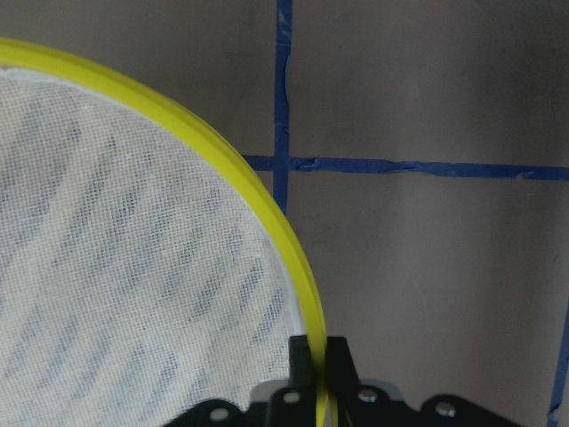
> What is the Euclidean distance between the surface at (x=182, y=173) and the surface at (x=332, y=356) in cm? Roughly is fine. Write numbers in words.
Nine centimetres.
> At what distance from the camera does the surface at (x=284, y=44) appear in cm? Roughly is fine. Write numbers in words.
Twenty-six centimetres.
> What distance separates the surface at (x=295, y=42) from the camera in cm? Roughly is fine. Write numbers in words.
Twenty-six centimetres.
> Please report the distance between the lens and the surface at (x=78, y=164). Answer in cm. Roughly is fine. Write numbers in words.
Sixteen centimetres.
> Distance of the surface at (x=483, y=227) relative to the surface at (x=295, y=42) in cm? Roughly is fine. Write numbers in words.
Eighteen centimetres.
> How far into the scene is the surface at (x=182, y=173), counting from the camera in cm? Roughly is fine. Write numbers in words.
Sixteen centimetres.
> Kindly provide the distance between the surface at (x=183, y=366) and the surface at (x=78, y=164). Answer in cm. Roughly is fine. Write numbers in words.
Nine centimetres.
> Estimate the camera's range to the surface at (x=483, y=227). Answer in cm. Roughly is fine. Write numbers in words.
Thirty centimetres.
